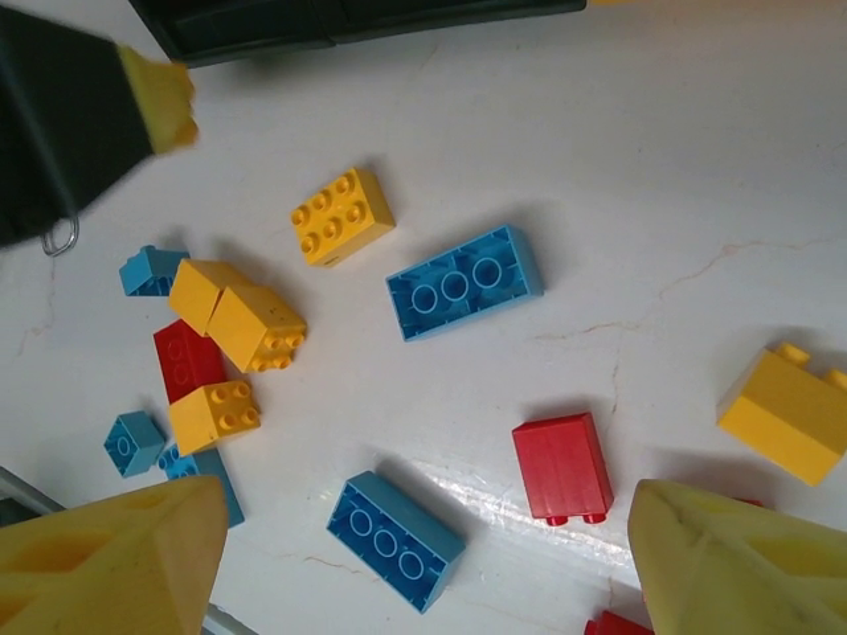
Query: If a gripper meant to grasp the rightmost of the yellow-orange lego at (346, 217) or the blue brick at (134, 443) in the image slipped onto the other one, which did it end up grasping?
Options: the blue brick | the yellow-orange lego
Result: the blue brick
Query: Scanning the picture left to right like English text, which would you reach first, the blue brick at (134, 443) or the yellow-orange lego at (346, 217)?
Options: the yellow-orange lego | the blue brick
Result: the blue brick
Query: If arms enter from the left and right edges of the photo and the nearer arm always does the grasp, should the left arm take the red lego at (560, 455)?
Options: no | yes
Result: no
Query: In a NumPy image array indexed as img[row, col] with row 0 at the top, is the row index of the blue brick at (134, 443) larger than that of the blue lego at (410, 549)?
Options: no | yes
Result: no
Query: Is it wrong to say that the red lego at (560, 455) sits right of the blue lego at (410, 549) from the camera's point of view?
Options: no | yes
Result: no
